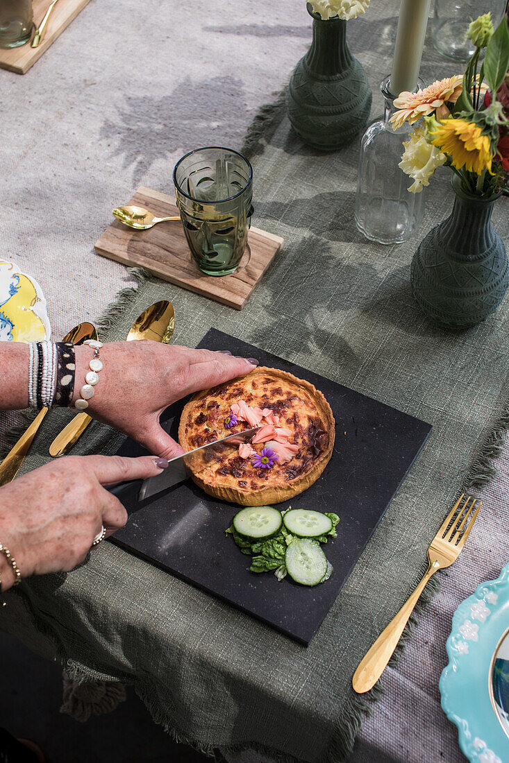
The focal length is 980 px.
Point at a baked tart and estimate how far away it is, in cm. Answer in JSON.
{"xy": [273, 442], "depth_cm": 85.4}
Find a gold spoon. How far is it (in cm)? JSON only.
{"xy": [139, 329], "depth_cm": 96.4}
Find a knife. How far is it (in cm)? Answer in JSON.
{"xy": [185, 466], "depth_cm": 84.3}
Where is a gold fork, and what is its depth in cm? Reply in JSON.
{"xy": [435, 562], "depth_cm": 82.5}
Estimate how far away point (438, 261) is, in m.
0.92
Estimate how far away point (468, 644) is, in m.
0.78
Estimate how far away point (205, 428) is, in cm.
87.6
